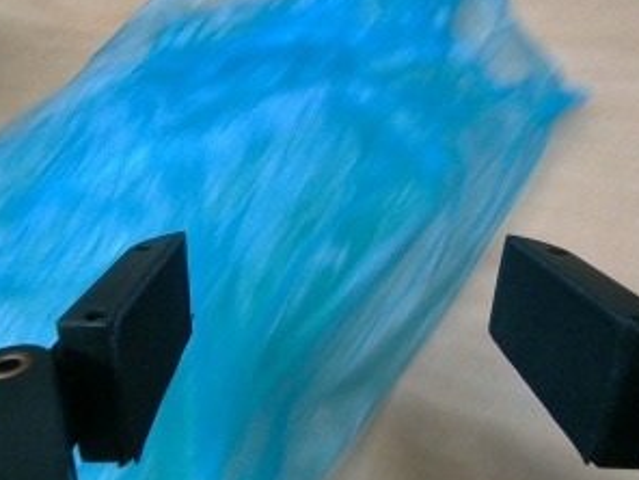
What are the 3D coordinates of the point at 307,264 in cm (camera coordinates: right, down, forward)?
(-0.4, 0.9, 16.6)

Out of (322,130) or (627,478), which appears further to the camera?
(322,130)

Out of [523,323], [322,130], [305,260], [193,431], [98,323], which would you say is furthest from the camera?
[322,130]

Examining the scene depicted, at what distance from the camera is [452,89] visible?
0.20m

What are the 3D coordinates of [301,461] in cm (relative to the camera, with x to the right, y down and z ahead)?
(-0.5, 6.4, 13.4)

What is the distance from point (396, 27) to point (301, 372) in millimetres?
165

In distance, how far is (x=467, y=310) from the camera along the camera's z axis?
15.0cm

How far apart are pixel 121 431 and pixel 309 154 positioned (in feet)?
0.46

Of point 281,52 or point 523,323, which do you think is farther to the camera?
point 281,52

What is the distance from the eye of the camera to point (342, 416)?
139 mm

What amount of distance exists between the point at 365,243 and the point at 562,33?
0.430 feet

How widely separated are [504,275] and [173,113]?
0.566ft

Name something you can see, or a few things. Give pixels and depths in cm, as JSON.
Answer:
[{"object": "bag", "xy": [270, 202], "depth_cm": 18.2}]

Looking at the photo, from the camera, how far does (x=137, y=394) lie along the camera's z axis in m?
0.07

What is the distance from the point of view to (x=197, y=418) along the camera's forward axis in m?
0.14

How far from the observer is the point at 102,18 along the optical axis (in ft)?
0.89

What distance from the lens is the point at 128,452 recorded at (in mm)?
70

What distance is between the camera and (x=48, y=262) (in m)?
0.18
